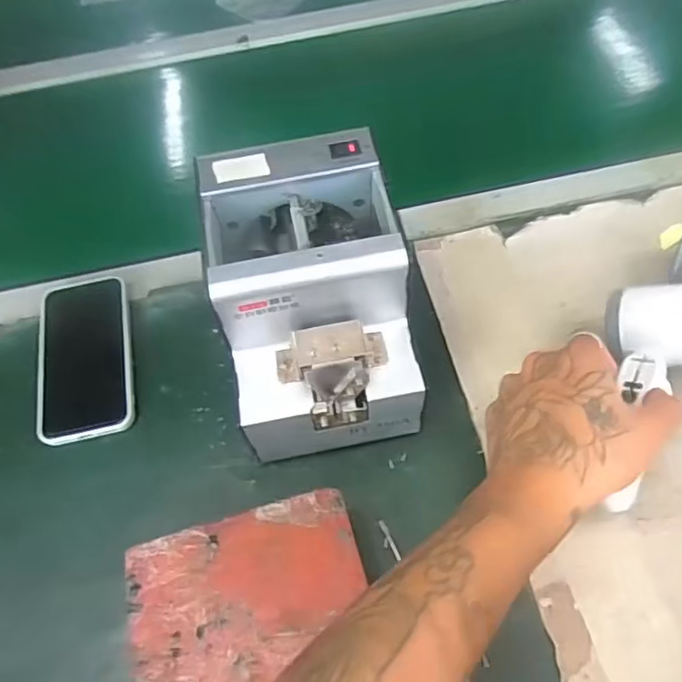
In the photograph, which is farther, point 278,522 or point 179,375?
point 179,375

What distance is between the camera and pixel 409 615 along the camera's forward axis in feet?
0.904

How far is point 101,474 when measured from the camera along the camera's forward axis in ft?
1.501

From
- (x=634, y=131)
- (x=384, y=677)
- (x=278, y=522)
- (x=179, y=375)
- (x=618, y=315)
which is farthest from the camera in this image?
(x=634, y=131)

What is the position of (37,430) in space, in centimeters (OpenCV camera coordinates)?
(-23.7, 7.0, 46.9)

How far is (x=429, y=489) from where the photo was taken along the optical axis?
0.434 meters

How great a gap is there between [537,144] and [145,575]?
1.206 m

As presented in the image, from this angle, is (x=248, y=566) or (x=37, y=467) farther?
(x=37, y=467)

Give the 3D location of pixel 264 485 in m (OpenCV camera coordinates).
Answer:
(-0.057, 0.108, 0.448)

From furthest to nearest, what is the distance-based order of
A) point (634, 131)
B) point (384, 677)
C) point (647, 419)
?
point (634, 131) → point (647, 419) → point (384, 677)

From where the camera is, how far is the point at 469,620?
277 mm

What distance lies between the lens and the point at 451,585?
0.929 feet

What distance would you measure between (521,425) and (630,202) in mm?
318

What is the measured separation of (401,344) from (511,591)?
17.0 cm

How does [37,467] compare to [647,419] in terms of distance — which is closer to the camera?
[647,419]

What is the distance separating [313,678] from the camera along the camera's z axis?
259 millimetres

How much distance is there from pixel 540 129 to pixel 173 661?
1.231 m

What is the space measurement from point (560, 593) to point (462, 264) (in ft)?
0.894

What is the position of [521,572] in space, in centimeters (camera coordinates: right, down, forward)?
(8.9, 11.4, 29.5)

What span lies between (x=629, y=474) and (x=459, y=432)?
14.2cm

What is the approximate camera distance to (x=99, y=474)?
1.502ft

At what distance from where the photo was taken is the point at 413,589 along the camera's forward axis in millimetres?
286

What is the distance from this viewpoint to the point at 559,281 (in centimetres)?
51.5
